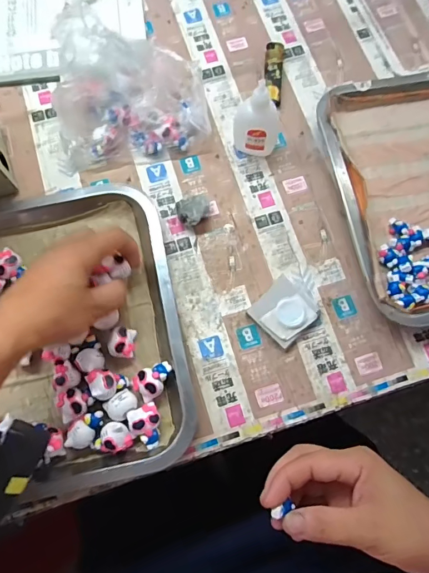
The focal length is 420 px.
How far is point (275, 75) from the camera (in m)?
0.464
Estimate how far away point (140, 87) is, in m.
0.365
